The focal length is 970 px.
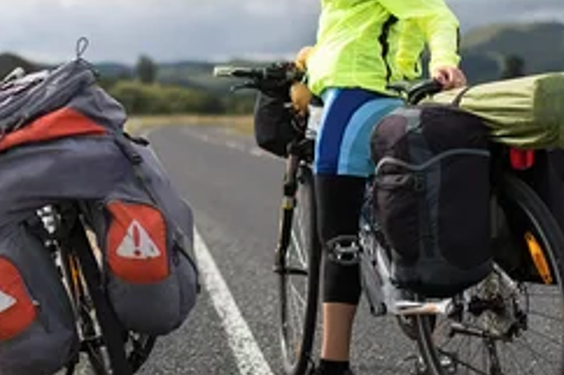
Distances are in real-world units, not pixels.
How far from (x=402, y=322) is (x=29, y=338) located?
167 centimetres

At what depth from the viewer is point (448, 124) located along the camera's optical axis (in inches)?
137

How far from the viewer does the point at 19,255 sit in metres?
3.16

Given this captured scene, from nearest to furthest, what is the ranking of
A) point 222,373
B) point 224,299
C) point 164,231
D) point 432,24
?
point 164,231 → point 432,24 → point 222,373 → point 224,299

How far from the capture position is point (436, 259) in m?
3.50

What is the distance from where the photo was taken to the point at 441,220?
137 inches

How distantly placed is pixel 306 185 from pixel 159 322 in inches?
60.6

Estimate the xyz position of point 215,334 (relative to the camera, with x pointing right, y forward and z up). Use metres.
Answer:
(-0.40, 5.80, -0.85)

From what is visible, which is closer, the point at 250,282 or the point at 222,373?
the point at 222,373

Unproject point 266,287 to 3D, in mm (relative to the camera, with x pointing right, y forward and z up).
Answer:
(-126, 7408, -739)

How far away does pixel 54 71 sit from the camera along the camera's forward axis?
3412mm

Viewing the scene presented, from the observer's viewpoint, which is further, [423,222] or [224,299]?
[224,299]

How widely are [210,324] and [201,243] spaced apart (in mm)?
3992

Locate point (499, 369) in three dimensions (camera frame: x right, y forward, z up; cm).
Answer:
(80, 392, -68)

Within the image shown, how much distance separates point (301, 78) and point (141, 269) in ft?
5.26

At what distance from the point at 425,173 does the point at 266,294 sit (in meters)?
3.76

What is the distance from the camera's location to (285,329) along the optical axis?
5.00m

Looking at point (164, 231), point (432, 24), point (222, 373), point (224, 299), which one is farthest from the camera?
point (224, 299)

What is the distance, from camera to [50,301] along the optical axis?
3.21m

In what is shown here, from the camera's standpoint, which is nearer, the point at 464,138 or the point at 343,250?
the point at 464,138

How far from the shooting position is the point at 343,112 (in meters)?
4.00

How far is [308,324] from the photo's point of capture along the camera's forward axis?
4.49 metres

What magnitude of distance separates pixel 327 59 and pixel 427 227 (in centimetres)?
92
